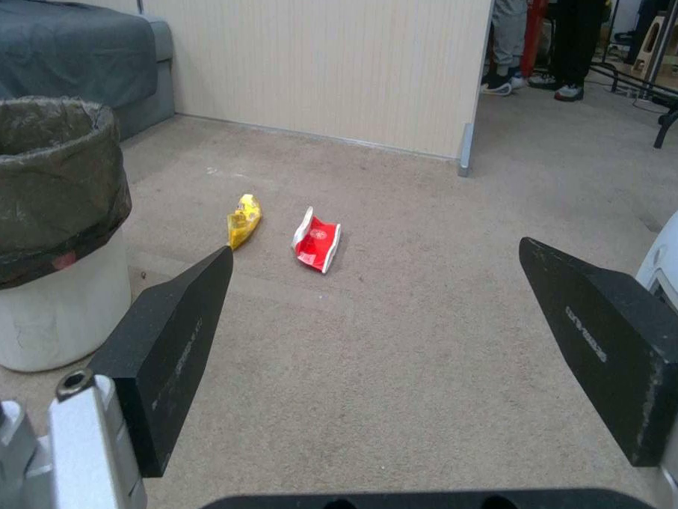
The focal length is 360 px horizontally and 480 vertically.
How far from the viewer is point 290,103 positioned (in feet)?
4.792

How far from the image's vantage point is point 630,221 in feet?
3.591

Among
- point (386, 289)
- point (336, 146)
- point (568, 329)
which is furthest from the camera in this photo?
point (336, 146)

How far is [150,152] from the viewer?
123.1 centimetres

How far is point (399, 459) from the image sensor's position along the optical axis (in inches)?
19.06

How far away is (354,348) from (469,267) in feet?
1.234

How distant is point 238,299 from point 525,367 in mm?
532

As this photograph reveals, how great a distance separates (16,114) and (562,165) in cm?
163.1

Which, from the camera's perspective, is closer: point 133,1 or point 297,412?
point 297,412

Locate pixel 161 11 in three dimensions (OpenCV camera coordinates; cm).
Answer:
(-69.2, -71.3, 143.2)

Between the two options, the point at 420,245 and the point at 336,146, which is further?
the point at 336,146

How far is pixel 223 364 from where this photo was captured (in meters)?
0.584

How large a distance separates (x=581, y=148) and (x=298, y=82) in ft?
4.110

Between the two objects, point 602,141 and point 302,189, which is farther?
point 602,141

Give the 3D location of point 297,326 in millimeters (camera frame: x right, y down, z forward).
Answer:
(-74, 99, 669)

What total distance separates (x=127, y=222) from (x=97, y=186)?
40.8 cm

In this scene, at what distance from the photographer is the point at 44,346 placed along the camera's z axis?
541 mm

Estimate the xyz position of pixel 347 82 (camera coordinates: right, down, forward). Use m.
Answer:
(0.033, -0.484, 1.370)

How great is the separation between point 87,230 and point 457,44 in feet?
3.777

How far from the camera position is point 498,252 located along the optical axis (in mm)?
915

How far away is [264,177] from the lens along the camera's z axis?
3.736 ft

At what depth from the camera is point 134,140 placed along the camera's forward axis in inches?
51.40

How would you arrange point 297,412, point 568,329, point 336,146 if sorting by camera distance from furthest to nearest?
point 336,146 → point 297,412 → point 568,329
